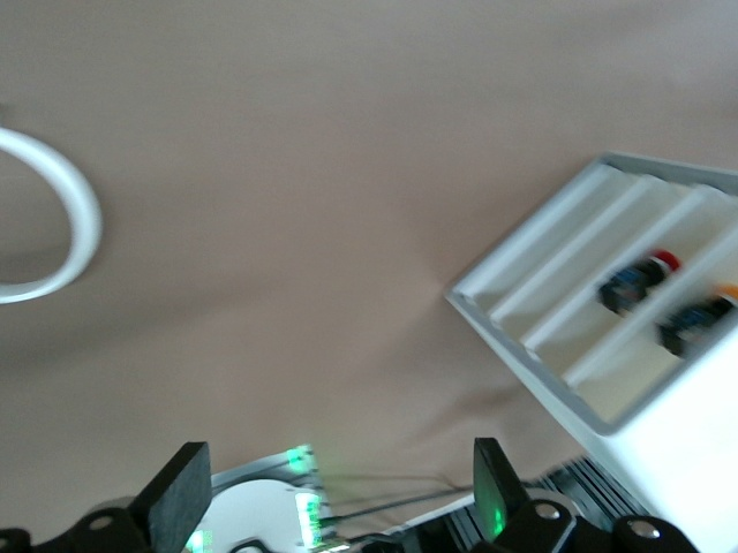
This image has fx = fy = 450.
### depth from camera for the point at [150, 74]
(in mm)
The z-distance from the camera to the point at [150, 74] is 399 mm.

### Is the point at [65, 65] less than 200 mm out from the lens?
No

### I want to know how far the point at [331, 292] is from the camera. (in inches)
The z-distance from the camera to the point at [331, 292] is 21.6 in.

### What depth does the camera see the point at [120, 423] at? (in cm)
The point at [120, 423] appears at a camera distance of 53.6 cm.

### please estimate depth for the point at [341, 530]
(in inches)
The point at [341, 530] sits 29.2 in from the camera.

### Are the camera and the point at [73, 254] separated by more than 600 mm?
No

